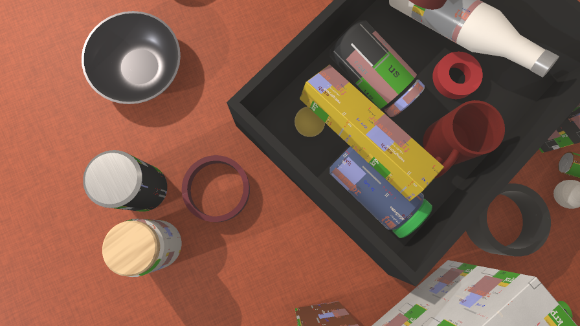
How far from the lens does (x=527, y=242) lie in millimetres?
570

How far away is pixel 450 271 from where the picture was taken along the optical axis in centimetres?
55.3

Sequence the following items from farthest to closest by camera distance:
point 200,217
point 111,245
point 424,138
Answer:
point 424,138, point 200,217, point 111,245

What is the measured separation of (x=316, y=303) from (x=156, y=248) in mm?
236

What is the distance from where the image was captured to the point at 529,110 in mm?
624

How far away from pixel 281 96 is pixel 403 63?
0.178 m

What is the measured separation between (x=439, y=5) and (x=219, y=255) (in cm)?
43.9

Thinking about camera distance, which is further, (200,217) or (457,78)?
(457,78)

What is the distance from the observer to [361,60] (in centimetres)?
54.0

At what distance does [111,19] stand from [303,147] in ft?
1.060

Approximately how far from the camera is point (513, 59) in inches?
21.63

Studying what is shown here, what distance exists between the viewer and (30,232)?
586 millimetres

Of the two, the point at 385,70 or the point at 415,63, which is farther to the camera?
the point at 415,63

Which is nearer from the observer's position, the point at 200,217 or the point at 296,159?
the point at 296,159

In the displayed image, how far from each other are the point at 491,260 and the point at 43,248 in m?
0.622

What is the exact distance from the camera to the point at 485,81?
25.01 inches

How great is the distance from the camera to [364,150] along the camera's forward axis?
0.529 m

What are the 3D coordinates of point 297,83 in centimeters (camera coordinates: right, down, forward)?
(1.1, -11.8, 62.6)

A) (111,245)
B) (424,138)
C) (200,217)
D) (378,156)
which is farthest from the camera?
(424,138)

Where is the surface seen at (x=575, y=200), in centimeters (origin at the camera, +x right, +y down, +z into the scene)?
(38.7, 5.1, 57.8)

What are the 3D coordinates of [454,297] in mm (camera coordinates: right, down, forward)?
(184, 150, 476)

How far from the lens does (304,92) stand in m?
0.545

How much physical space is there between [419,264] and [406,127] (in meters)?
0.217
